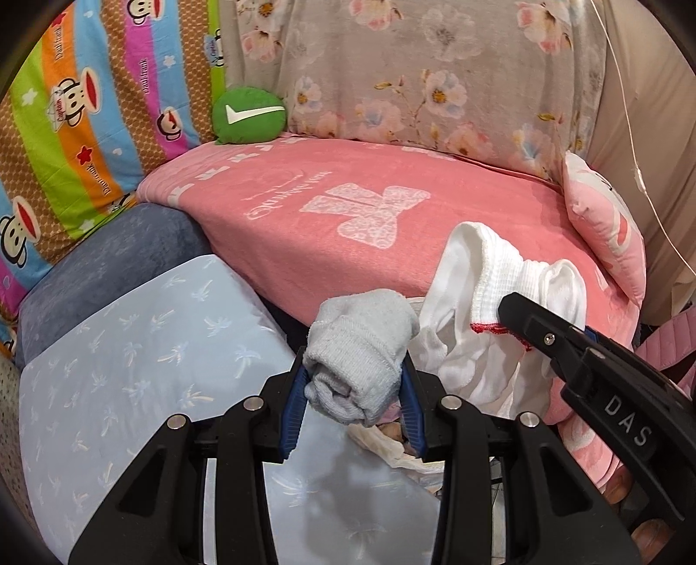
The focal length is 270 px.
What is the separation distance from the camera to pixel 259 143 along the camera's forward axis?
3.303ft

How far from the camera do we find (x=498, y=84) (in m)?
0.568

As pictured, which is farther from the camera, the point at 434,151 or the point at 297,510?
the point at 434,151

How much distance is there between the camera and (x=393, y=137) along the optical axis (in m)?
0.905

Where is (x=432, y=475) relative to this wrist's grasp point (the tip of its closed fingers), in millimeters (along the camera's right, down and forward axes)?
(83, 167, 91)

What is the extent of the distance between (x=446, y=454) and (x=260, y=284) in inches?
24.22

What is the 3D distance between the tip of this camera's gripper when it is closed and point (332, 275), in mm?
343

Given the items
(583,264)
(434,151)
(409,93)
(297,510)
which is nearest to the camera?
(297,510)

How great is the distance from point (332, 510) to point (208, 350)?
26.6 centimetres

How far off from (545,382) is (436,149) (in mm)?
954

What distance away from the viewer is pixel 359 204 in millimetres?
548

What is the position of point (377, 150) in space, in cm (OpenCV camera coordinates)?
(8.1, -46.4, 83.9)

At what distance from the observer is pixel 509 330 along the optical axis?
111 millimetres

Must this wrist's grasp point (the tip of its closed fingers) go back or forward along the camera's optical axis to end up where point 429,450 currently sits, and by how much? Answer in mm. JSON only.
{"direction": "back", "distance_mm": 70}

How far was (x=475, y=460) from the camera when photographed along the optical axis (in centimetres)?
4.9

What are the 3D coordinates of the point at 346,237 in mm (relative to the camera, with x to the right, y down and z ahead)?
(-14, -81, 455)

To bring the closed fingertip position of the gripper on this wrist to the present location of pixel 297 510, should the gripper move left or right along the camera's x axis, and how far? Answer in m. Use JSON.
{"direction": "left", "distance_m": 0.057}

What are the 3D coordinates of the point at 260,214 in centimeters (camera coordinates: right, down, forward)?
(-19.3, -14.5, 51.8)

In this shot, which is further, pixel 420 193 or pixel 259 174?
pixel 259 174

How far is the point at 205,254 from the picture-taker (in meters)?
0.745

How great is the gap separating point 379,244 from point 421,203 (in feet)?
0.637

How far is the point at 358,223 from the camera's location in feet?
1.598

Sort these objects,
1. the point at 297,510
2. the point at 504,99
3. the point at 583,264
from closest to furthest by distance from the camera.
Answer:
1. the point at 297,510
2. the point at 583,264
3. the point at 504,99

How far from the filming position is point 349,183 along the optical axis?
0.631m

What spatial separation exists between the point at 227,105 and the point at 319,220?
928mm

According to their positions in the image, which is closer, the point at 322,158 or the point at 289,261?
the point at 289,261

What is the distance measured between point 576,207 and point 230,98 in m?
1.320
